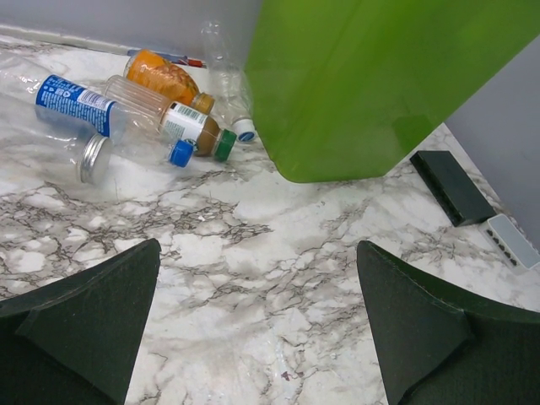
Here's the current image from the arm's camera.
From the camera's perspective, is 'to the left of the white cap at (245, 128)' a wrong description of where the bottle at (150, 71) is?
A. no
B. yes
A.
If I'm looking into the lens and want the bottle at (150, 71) moved next to the white cap at (245, 128), do I move it to my right or left?
A. right
B. left
B.
